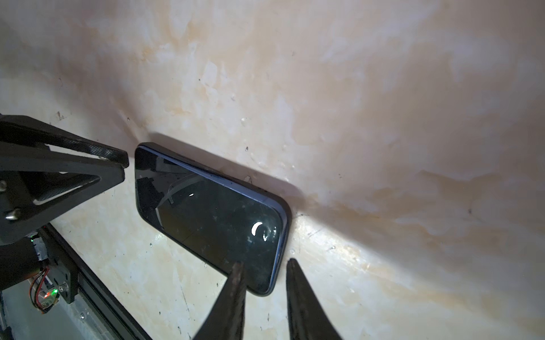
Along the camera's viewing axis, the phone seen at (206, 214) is 0.150 m out.
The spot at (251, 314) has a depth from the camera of 0.156 m.
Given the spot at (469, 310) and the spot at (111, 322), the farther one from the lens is the spot at (111, 322).
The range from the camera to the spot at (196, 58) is 0.145 m.
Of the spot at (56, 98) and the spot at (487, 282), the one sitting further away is the spot at (56, 98).
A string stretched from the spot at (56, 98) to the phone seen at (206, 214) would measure 0.275 m.
